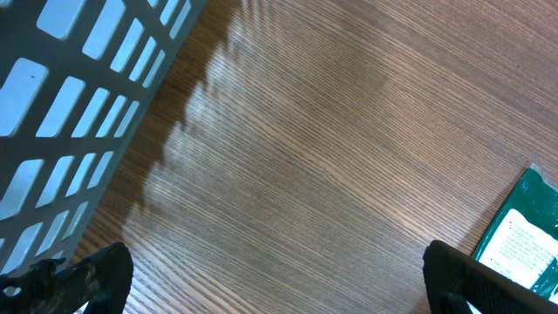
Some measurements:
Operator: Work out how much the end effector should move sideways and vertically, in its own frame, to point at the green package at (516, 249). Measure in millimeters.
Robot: It's 200 millimeters to the right and 101 millimeters down in the gripper's frame.
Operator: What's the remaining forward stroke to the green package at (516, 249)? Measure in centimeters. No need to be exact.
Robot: 11 centimeters from the fingertips.
